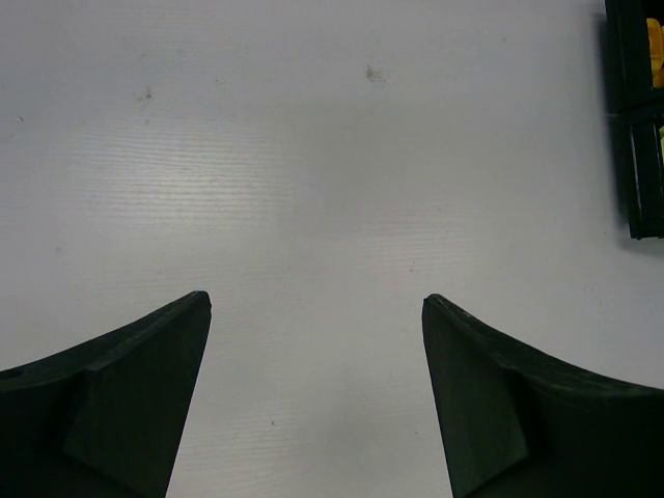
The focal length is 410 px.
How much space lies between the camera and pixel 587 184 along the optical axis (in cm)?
39.2

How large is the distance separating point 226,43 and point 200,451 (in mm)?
333

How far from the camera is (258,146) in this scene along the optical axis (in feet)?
1.108

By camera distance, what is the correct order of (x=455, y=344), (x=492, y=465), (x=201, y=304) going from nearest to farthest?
(x=492, y=465) < (x=455, y=344) < (x=201, y=304)

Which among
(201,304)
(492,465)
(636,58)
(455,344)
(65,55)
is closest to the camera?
(492,465)

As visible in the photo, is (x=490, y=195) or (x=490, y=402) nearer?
(x=490, y=402)

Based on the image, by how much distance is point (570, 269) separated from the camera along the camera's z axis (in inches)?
15.02

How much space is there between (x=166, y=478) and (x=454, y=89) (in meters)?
0.376

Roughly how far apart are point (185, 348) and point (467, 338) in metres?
0.083

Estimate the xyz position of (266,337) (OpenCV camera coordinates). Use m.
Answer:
(-0.050, 0.067, 0.328)

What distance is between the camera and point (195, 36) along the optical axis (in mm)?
335

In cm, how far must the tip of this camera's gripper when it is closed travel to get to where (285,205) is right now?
20.0

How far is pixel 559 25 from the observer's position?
39.9 centimetres

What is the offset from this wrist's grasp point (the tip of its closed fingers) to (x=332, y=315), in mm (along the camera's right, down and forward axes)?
(9, 34, 189)

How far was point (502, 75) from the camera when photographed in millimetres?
384

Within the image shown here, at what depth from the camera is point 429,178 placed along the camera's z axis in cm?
36.3

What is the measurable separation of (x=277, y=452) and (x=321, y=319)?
0.112 metres

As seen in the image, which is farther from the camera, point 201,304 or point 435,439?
point 435,439

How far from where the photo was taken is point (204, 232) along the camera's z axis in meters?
0.325

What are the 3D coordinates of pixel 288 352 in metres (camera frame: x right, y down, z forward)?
(-0.032, 0.079, 0.330)

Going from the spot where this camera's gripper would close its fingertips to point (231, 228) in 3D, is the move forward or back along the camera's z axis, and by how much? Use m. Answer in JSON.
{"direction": "forward", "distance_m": 0.180}

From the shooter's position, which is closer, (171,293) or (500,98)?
(171,293)

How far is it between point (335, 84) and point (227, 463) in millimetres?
326

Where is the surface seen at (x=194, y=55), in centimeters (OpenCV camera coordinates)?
(-11.1, -16.6, 33.4)

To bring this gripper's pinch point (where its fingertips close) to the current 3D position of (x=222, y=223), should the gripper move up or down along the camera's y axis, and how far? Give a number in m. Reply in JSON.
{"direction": "up", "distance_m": 0.042}

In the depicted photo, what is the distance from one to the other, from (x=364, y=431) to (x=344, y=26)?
35.2 cm

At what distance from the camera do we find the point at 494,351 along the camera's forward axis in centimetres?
9.0
